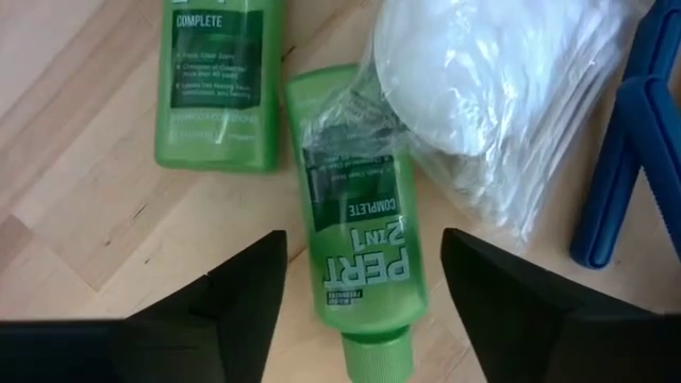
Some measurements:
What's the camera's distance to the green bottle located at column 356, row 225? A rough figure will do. 4 inches
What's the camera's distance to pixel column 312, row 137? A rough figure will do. 4 inches
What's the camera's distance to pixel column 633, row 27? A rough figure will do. 5 inches
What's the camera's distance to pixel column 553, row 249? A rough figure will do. 5 inches
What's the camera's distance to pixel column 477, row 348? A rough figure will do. 3 inches
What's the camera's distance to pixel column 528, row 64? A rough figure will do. 4 inches
